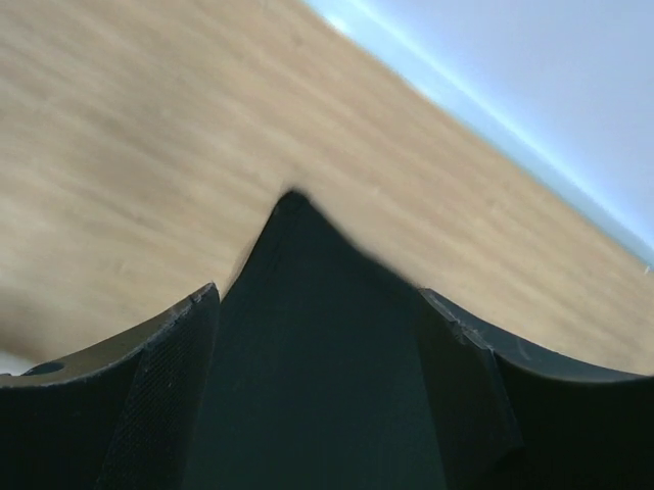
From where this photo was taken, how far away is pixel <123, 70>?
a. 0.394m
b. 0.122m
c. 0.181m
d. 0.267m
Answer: d
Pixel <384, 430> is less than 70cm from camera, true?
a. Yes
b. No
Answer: a
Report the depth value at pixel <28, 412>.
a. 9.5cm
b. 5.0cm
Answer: b
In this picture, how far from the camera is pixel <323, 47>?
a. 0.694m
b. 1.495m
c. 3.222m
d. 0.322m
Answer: d
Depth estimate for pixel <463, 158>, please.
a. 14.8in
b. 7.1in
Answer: a
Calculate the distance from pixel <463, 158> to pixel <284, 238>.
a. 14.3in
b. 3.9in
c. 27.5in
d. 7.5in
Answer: d
